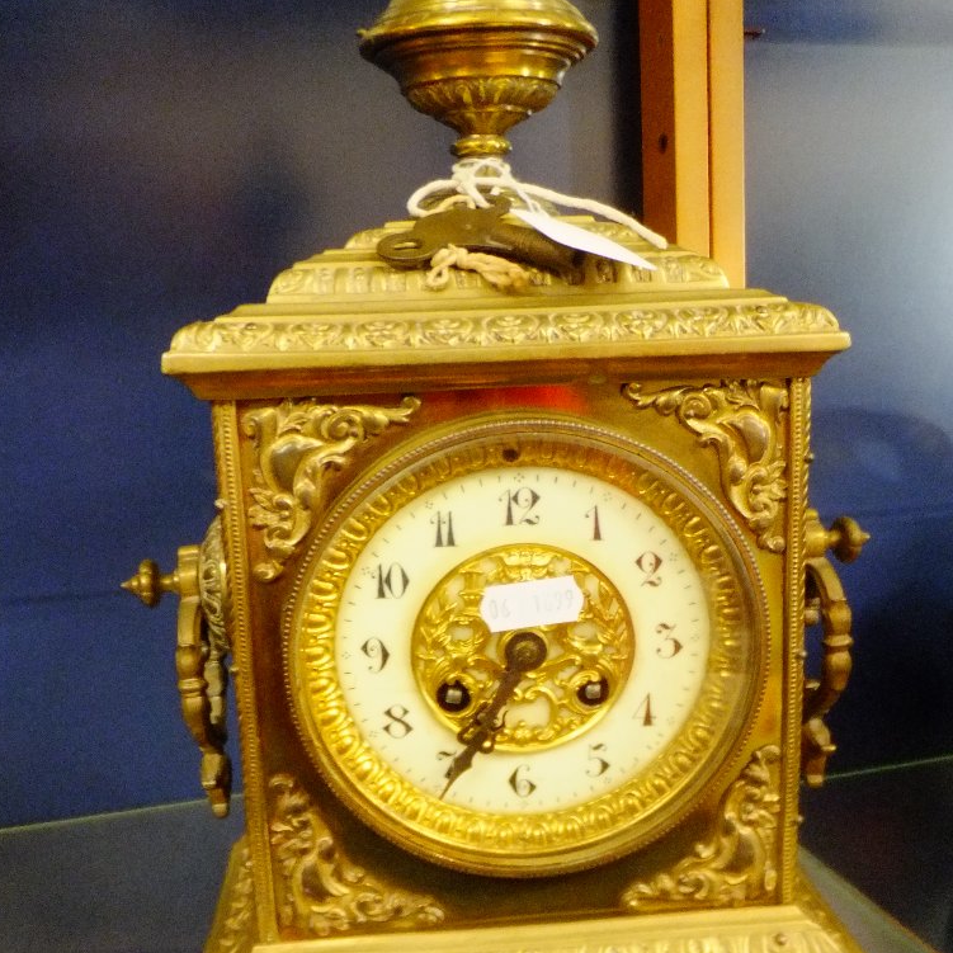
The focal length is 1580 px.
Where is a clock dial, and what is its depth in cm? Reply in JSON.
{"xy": [524, 646], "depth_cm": 43.1}
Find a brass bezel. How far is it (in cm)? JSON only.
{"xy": [595, 816], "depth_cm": 44.6}
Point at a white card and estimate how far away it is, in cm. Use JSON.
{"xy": [580, 237], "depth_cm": 41.9}
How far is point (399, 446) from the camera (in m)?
0.421
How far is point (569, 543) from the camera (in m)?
0.432
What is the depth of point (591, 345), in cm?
41.3
